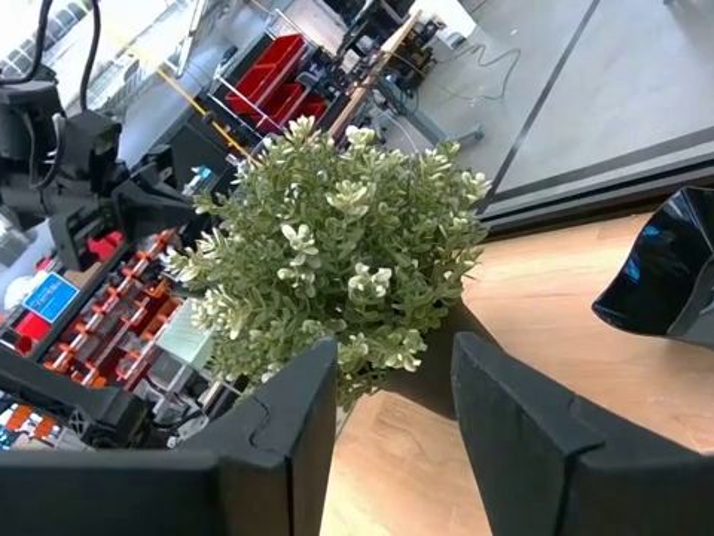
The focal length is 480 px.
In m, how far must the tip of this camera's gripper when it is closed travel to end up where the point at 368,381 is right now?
0.162

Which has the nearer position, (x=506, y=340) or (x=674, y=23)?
(x=506, y=340)

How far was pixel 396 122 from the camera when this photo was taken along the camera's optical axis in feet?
10.798

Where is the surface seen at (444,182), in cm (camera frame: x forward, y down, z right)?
(27.3, -4.8, 4.9)

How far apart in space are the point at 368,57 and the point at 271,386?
3160 millimetres

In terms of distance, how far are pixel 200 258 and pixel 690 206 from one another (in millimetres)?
270

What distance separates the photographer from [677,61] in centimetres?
189.0

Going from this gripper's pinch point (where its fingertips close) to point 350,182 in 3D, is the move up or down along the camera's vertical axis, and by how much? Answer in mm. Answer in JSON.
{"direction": "up", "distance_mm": 65}

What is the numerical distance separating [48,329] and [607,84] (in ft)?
8.842

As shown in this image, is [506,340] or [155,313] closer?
[506,340]

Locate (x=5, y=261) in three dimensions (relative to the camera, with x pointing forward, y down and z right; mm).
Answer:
(3151, -45, -2378)

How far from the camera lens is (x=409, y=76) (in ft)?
11.688

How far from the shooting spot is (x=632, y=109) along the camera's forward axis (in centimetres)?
192.7

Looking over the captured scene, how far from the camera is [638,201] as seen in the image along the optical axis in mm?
327

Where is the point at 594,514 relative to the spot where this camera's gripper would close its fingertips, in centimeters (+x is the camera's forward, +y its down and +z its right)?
(-5.5, 0.9, 1.9)

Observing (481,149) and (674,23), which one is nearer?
(674,23)

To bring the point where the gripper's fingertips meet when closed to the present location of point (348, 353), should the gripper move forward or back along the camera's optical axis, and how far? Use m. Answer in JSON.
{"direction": "forward", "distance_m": 0.134}

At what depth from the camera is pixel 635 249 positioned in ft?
0.865

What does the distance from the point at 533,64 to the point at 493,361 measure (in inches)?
130.05

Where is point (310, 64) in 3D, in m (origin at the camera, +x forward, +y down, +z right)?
(3.431, -1.451, -0.339)

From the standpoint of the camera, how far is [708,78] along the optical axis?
1.696 meters

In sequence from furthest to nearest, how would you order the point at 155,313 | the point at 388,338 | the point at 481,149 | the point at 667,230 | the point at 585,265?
the point at 481,149 → the point at 155,313 → the point at 585,265 → the point at 667,230 → the point at 388,338

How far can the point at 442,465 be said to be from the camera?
0.328 meters

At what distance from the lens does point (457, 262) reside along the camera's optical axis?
10.67 inches

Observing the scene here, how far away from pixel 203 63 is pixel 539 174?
280.3 cm

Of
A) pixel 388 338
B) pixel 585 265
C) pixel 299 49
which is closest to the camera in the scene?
pixel 388 338

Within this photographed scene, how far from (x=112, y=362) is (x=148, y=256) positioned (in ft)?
1.647
